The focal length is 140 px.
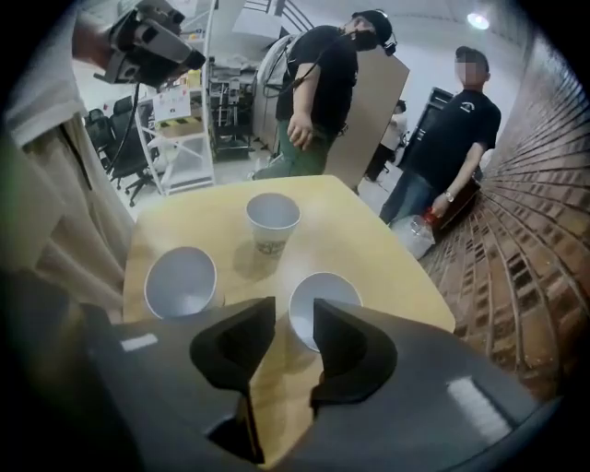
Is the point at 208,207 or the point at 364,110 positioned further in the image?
the point at 364,110

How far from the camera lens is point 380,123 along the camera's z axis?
1257 millimetres

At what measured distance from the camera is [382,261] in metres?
0.273

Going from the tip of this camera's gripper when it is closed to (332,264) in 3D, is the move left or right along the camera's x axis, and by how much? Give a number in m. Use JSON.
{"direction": "right", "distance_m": 0.076}

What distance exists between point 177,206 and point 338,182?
0.482 metres

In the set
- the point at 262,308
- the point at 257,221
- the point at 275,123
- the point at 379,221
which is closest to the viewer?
the point at 262,308

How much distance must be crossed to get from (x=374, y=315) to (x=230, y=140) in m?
2.566

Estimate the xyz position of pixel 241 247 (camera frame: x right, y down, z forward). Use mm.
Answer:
(-94, 32, 233)

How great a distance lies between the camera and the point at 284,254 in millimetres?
241

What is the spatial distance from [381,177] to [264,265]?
140.58 inches

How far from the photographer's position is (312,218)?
31.6 centimetres

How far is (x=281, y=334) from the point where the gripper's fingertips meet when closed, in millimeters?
103

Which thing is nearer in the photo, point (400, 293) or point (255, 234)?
point (255, 234)

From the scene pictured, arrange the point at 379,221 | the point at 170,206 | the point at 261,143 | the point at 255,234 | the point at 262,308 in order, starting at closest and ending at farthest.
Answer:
the point at 262,308 < the point at 255,234 < the point at 170,206 < the point at 379,221 < the point at 261,143

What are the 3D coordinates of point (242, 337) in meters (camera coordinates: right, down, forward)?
(-0.029, 0.060, 0.063)

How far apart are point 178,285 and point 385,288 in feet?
1.116

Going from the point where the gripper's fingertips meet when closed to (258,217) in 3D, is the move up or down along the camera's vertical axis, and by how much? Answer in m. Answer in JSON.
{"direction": "up", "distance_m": 0.072}

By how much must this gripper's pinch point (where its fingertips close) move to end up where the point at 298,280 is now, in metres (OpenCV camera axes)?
(0.013, 0.030, 0.108)

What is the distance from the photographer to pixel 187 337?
0.039 metres

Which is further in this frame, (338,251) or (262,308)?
(338,251)

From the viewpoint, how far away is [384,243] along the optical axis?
12.28 inches

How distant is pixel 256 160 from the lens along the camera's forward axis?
2084 millimetres

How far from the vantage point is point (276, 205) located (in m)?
0.215

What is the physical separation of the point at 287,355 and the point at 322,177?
1.580ft

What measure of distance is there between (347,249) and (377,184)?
9.328 feet

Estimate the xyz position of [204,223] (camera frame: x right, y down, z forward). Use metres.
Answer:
(-0.180, -0.011, 0.249)

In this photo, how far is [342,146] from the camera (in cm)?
142.4
